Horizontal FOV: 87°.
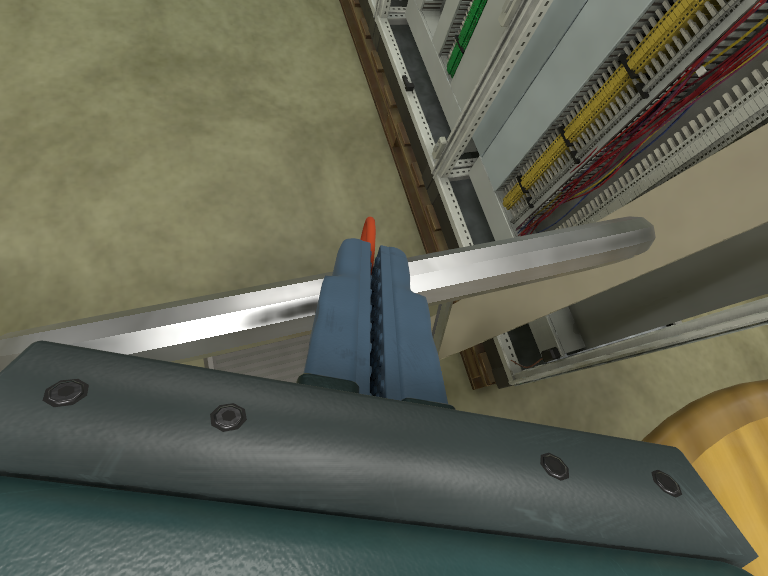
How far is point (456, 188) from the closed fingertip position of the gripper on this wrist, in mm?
1445

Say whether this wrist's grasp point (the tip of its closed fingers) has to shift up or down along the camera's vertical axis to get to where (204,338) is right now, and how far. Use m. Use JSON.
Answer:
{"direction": "down", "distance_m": 0.029}

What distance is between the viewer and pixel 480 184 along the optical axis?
143.4 centimetres

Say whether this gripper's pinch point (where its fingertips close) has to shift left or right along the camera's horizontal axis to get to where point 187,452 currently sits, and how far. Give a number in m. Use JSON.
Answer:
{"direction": "left", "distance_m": 0.019}

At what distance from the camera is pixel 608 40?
0.871 m

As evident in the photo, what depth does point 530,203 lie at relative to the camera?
1.224 meters

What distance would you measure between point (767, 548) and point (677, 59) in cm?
79.8

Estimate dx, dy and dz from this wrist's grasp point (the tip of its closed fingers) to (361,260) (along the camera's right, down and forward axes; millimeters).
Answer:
(-2, -1, -19)

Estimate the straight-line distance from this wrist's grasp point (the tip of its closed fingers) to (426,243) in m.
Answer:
1.551

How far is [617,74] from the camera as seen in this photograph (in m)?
0.881

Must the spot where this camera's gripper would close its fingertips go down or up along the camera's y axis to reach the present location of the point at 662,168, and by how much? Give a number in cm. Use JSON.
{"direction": "up", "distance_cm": 23.5}

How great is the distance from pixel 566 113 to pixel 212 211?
1244 millimetres

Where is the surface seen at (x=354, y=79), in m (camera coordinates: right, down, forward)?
(-0.141, -0.993, 1.939)

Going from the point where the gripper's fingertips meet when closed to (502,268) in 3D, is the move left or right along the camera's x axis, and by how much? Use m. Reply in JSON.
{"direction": "right", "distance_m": 0.066}

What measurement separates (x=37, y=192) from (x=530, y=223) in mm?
1699

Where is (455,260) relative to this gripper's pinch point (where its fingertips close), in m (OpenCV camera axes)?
(0.041, -0.006, 0.051)

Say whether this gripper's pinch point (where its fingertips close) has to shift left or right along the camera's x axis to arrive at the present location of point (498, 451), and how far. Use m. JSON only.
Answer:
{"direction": "right", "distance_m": 0.024}

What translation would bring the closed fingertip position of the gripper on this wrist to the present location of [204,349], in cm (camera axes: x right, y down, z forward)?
(-6.9, 3.4, 1.8)

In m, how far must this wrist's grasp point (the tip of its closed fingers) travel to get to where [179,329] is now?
0.082

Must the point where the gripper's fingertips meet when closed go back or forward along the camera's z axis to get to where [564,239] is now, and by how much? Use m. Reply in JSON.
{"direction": "forward", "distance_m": 0.070}
